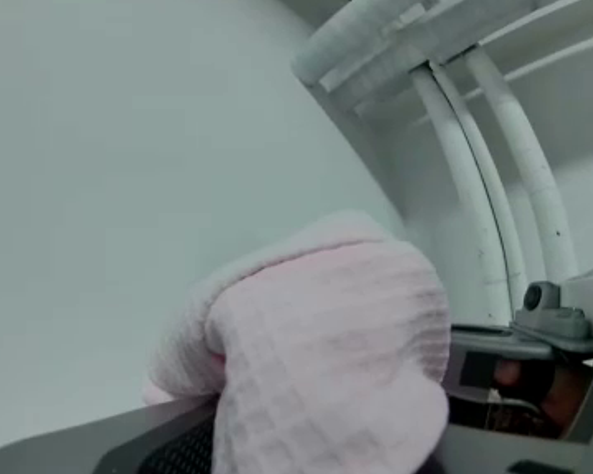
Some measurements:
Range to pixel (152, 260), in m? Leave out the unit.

0.323

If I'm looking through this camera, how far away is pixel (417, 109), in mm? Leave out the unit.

1090

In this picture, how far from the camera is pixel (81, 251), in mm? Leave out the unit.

257

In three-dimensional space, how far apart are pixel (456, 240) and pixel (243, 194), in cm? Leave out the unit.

82.4

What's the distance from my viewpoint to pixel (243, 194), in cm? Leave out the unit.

49.0

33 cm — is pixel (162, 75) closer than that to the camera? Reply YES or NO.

NO.

